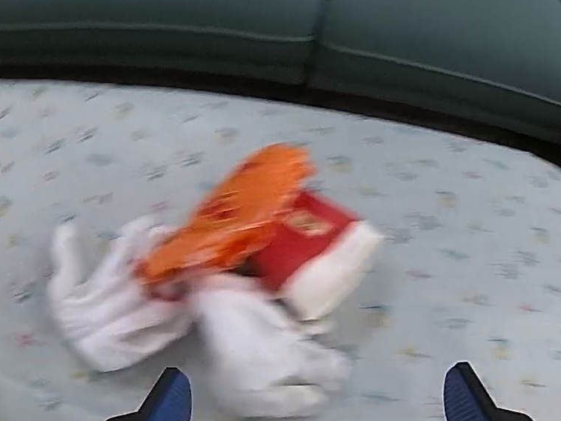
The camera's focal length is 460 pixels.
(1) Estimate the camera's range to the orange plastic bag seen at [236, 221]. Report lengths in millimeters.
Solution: 257 millimeters
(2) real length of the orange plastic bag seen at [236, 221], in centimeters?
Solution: 11 centimeters
